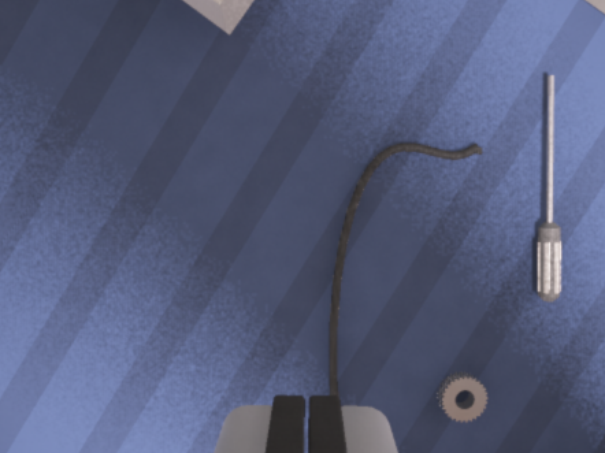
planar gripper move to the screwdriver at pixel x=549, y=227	Right by 122 mm, up by 18 mm
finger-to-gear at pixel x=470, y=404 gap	201 mm
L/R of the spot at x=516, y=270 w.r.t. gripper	Right
